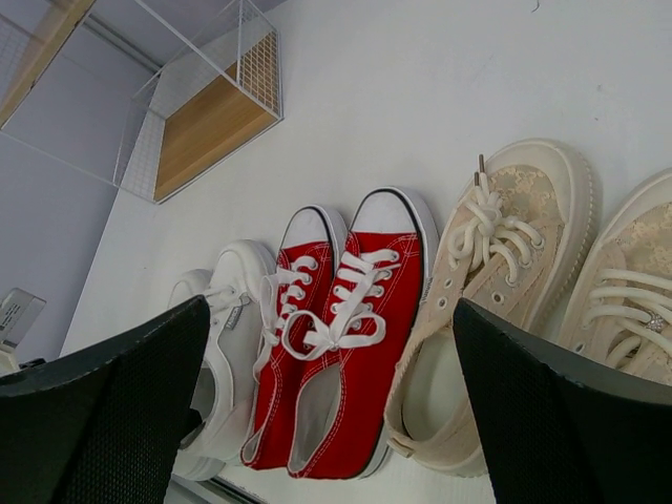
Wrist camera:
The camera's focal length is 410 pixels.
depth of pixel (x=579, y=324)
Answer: About 21.7 cm from the camera.
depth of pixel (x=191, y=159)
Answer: About 68.5 cm from the camera.
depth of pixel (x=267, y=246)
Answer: About 50.4 cm from the camera.
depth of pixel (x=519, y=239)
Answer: About 25.4 cm from the camera.
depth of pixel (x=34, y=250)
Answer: About 76.8 cm from the camera.
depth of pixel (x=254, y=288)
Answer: About 43.2 cm from the camera.
